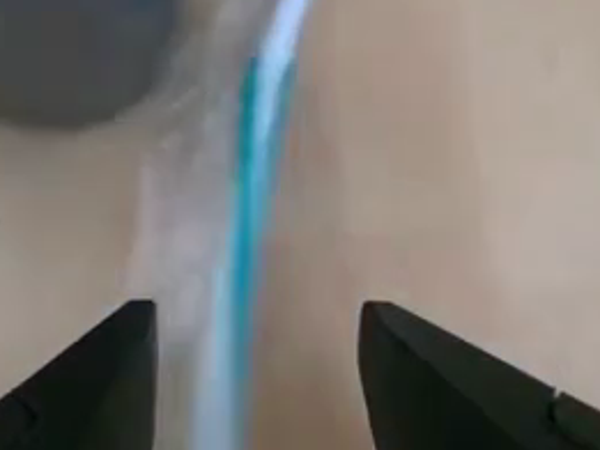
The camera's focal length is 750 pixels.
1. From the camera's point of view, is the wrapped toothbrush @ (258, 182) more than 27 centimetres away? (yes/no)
no
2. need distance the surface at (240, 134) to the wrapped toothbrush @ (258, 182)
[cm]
My estimate is 1.1 centimetres.
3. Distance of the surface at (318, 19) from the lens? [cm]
Its depth is about 15.1 centimetres.
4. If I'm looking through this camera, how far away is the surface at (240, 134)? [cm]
I'd estimate 14.2 centimetres.
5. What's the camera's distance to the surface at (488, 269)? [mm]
Looks like 142 millimetres.
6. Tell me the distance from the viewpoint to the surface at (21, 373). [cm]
12.7 centimetres, roughly.
